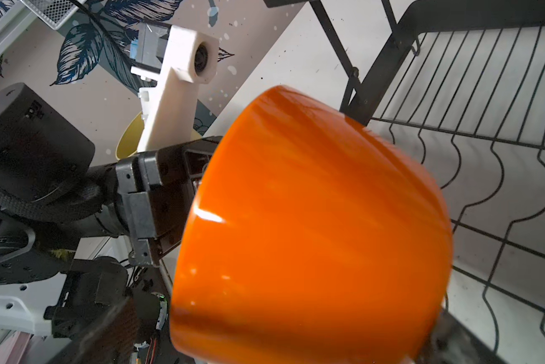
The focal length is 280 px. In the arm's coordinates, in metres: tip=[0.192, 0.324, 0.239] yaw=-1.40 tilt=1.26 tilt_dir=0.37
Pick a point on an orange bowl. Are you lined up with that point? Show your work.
Orange bowl: pixel (315, 262)
Spot straight below the gripper: (272, 311)
Gap right in the picture ~ 0.025 m
Gap up in the picture ~ 0.005 m
Picture right, in the arm's axes = (cos(yaw), sin(yaw)) = (cos(-1.40), sin(-1.40)) = (0.170, -0.985)
Picture up, in the arm's axes = (-sin(yaw), cos(yaw)) = (0.985, 0.170)
Move = gap right * picture right + gap up * picture up = 0.025 * (0.170, -0.985) + 0.005 * (0.985, 0.170) = (0.009, -0.024) m
New position = tip + move = (0.192, 0.324) + (0.009, -0.024) = (0.201, 0.300) m
Length of the move = sqrt(0.009**2 + (-0.024)**2) = 0.026 m
Lined up (within 0.02 m)? 0.026 >= 0.02, so no
